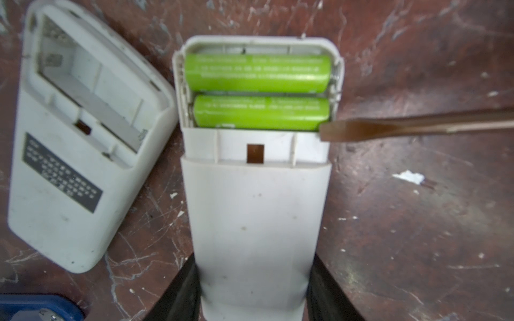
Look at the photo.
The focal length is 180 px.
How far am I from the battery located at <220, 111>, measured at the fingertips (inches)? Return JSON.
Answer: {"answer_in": 2.9}
